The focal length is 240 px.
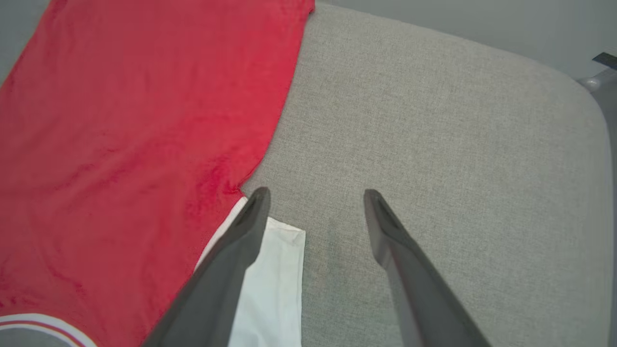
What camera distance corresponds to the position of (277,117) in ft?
0.75

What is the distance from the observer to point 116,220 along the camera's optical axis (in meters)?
0.21

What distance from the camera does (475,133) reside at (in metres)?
0.23

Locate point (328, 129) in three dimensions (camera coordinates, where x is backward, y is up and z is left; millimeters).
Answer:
(-226, 41, -21)

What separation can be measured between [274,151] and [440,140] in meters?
0.16

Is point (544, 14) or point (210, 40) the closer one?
point (210, 40)

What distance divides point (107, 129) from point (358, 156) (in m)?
0.24

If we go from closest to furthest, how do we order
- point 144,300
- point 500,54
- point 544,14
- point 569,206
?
point 144,300
point 569,206
point 500,54
point 544,14

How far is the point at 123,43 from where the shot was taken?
248 mm

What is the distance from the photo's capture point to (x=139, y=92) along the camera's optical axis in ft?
0.77

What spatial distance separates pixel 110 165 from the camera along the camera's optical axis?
0.715 ft

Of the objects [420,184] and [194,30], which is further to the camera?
[194,30]

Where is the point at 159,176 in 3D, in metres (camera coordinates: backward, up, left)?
(-0.216, -0.004, 0.136)

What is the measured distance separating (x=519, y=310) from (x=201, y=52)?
38.8 cm

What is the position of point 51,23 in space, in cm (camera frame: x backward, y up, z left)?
(-25.3, 17.3, 29.6)

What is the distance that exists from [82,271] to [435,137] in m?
0.34

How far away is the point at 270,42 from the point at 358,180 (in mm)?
175

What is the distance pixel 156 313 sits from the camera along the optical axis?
0.19 meters

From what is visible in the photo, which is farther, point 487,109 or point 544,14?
point 544,14

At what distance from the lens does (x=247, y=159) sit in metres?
0.22

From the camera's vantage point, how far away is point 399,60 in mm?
250

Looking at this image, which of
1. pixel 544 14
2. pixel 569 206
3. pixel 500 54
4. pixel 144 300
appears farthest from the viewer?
pixel 544 14

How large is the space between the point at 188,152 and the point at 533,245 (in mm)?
329
